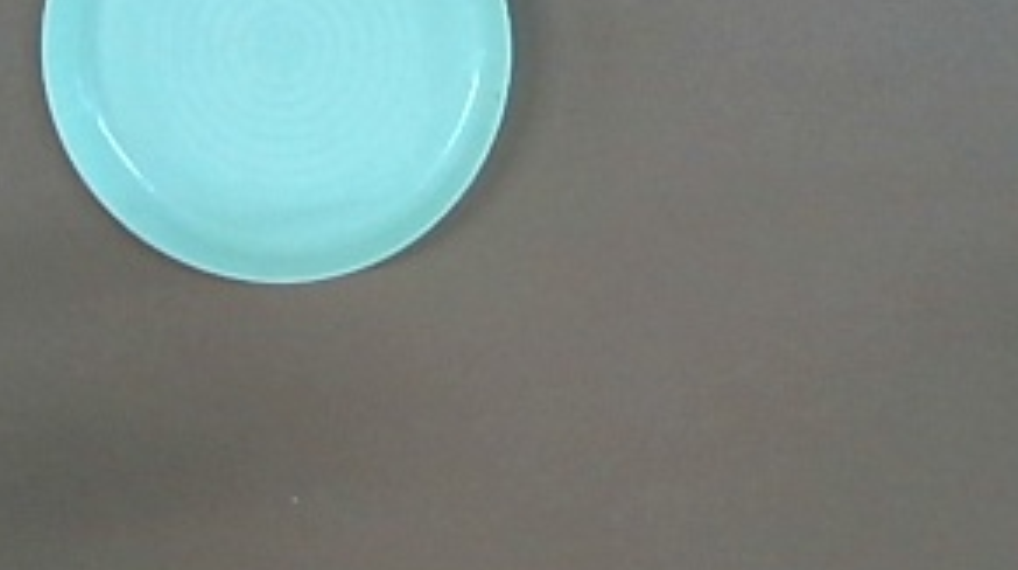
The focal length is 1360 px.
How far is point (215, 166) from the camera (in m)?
0.56
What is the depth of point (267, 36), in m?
0.55
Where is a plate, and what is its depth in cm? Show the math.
Position in the image: (278, 43)
Opposite edges: (43, 47), (509, 47)
Apparent span = 509 − 43 = 466 px
True span ≈ 18.7 cm
Distance from the camera = focal length × true span ÷ apparent span = 1360 × 18.7 ÷ 466 = 54.6 cm
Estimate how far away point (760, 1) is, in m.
0.54
